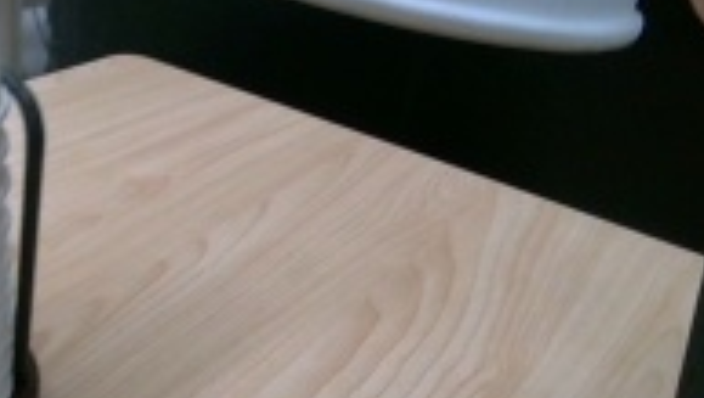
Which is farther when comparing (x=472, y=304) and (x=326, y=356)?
(x=472, y=304)

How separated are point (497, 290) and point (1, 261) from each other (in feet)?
0.913

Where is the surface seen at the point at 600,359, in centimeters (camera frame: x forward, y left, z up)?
(40.9, -11.8, -7.9)

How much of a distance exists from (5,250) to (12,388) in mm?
60

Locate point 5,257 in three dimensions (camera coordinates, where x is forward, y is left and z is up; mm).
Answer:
(256, 119, -20)

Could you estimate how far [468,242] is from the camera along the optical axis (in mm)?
493

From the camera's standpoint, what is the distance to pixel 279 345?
1.193 ft

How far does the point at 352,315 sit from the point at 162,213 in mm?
130

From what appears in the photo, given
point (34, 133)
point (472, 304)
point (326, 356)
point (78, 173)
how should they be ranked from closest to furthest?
1. point (34, 133)
2. point (326, 356)
3. point (472, 304)
4. point (78, 173)

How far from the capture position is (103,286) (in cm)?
37.5

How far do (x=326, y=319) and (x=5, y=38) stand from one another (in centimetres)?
167.8

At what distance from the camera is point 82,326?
34.5 centimetres

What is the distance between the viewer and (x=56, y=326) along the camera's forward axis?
34.1cm

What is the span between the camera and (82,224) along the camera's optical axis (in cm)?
42.1

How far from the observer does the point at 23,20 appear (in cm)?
179.6

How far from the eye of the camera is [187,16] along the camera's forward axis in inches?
55.38

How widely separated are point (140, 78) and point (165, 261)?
27.5cm

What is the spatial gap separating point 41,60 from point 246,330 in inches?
65.83

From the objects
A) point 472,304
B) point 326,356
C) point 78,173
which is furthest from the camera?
point 78,173

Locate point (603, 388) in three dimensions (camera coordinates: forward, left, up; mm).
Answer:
(386, -113, -88)

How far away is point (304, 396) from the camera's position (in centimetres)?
33.6
